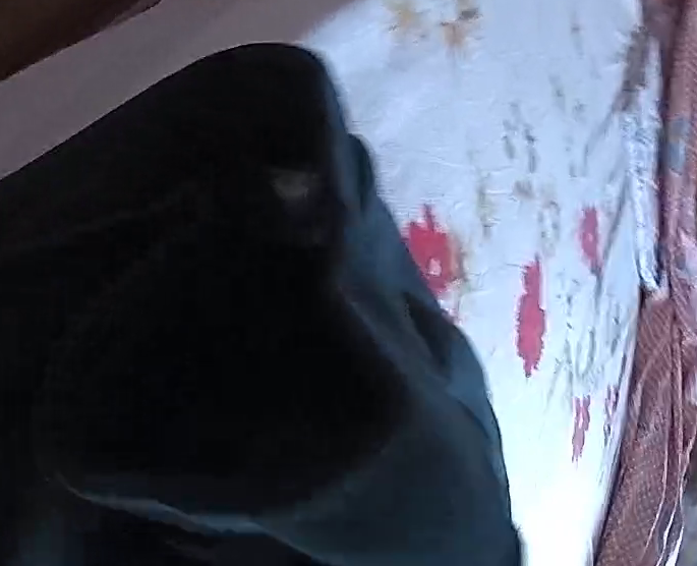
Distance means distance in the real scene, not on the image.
The distance separating the point at (386, 176) and the point at (0, 421) is roughly 19.2 cm.
The point at (446, 99) lies at a distance from the point at (527, 98) of about 15.0 cm.
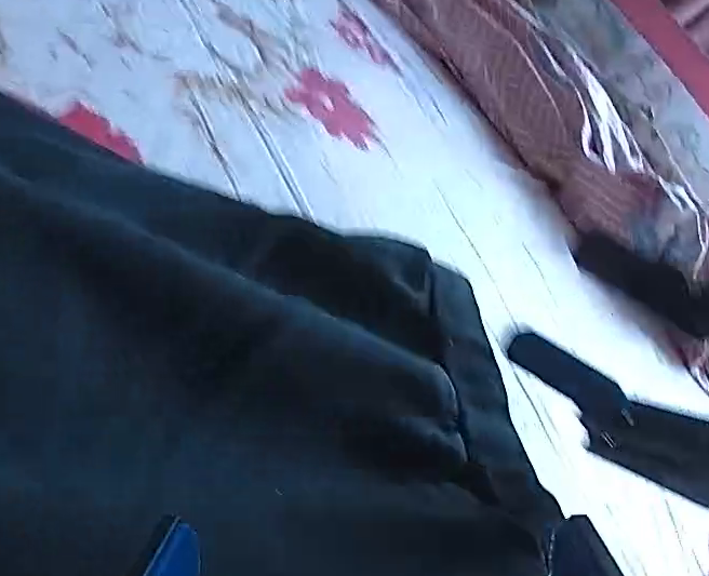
The distance separating the point at (700, 477) and the point at (453, 465) is roughly 9.5 cm.
The point at (279, 142) lies at a distance from the point at (280, 111) of about 4.1 cm.
